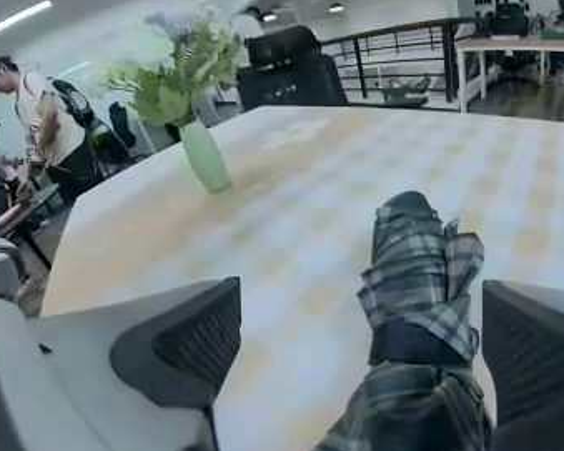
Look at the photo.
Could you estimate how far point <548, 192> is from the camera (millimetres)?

190 mm

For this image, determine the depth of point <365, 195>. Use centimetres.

31.9 cm

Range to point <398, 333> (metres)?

0.117 m

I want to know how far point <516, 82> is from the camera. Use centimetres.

218.8 cm

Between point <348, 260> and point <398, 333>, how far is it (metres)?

0.137 m

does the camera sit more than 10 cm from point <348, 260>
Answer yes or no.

yes

